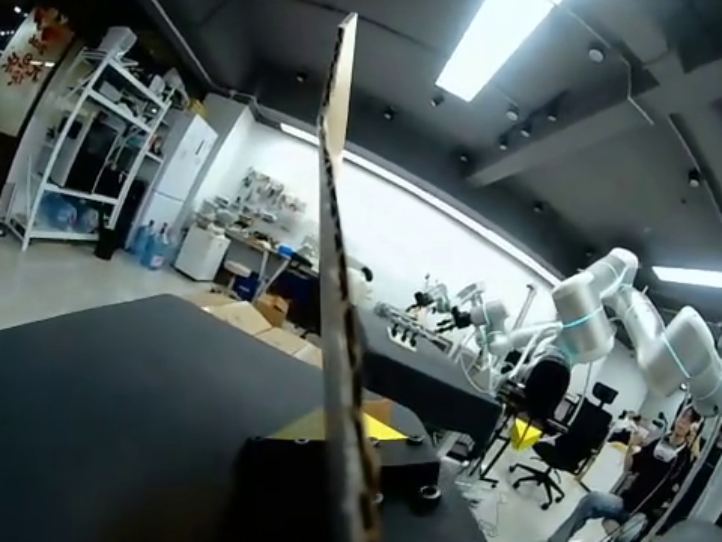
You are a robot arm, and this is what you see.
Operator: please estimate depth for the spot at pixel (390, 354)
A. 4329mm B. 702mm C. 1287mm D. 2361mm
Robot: C
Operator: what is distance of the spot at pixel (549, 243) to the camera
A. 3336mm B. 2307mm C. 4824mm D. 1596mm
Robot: C
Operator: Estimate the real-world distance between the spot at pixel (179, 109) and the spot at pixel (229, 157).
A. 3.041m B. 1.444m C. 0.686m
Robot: B
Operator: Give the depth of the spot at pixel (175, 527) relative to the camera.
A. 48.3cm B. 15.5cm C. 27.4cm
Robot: B
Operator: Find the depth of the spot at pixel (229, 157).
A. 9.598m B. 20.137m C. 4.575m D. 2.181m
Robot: C
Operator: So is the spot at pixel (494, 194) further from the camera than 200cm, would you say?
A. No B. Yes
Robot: B
